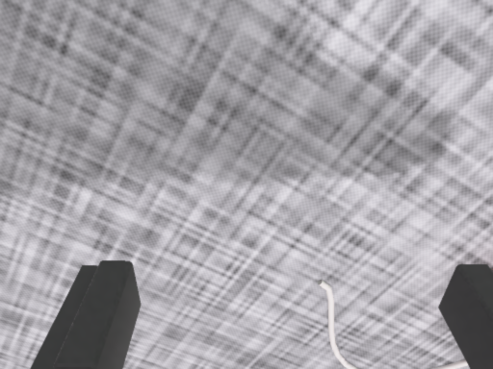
[request] How far must you still advance to be level with the spot at pixel (402, 49)? Give it in cm. Leave out the unit.
[reply] 7.2
[request] How far is it, along the gripper's heading, from the fingertips to the spot at pixel (366, 307)? Give it in cm. Leave out the unit.
[reply] 6.8
[request] What is the depth gap between the gripper fingertips and the spot at pixel (424, 209), along the approach direction only? Give it in cm. Leave out the unit.
[reply] 6.9
[request] Figure out whether the spot at pixel (402, 49) lies left or right of the hand.
[reply] right
[request] How far to the left or right of where the gripper is pointing is the spot at pixel (366, 307)? Give it in cm. Leave out the unit. Count right as positive.
[reply] 5.6
